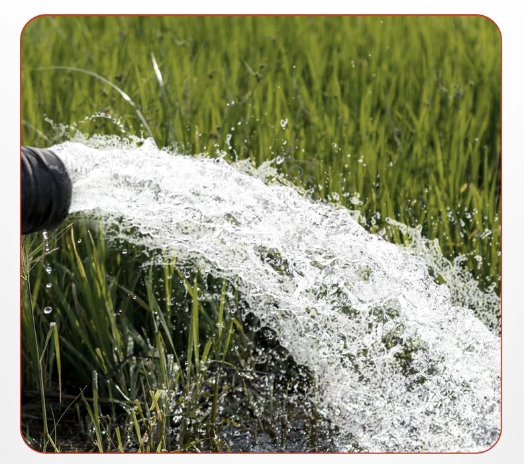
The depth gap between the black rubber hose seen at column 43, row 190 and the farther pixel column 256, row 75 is 0.42 metres.
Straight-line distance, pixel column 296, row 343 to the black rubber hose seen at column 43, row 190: 0.60 metres.
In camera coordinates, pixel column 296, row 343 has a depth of 2.06 metres.
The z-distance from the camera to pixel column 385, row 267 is 2.06 metres.
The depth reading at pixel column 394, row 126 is 2.33 metres.
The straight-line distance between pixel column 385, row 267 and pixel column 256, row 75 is 0.61 metres.
